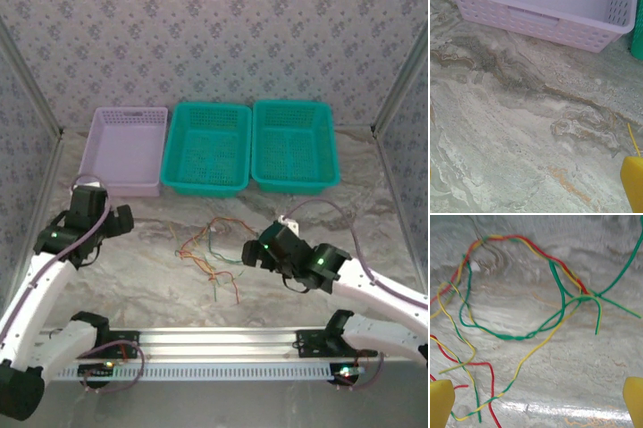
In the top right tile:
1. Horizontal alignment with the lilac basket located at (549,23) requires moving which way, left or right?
From what I can see, right.
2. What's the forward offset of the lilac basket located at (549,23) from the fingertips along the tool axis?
217 millimetres in the pointing direction.
